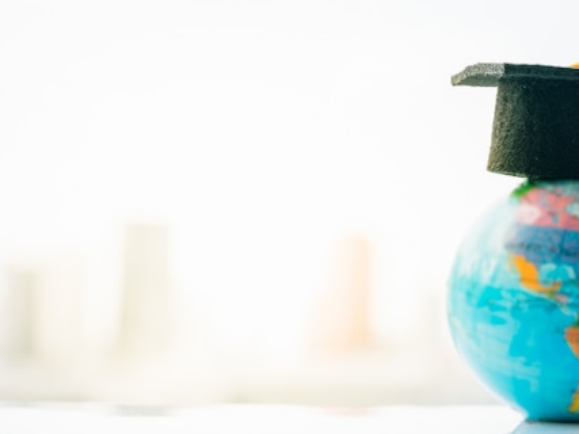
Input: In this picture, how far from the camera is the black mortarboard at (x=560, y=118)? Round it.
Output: Around 18 in.
